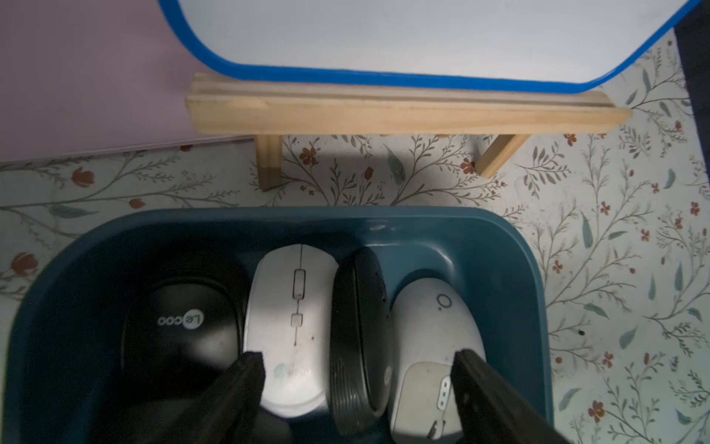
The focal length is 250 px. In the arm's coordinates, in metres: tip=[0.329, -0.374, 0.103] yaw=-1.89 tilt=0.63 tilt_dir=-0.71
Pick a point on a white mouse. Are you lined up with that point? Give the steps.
White mouse: at (287, 324)
Going straight down, the gripper lands at: (333, 329)
Gap right in the picture: about -0.025 m
Gap up in the picture: about 0.001 m
Picture right, in the arm's axes = (cos(yaw), sin(yaw)) = (cos(-1.89), sin(-1.89)) = (-0.314, -0.949)
Picture up, in the arm's axes = (-sin(yaw), cos(yaw)) = (0.949, -0.314)
Move = gap right * picture right + gap up * picture up = -0.025 * (-0.314, -0.949) + 0.001 * (0.949, -0.314) = (0.009, 0.023) m
Target = tip + move = (0.329, -0.374) + (0.009, 0.023) = (0.338, -0.351) m
Distance to move = sqrt(0.009^2 + 0.023^2) = 0.025 m
Lined up (within 0.02 m)? 0.025 >= 0.02, so no
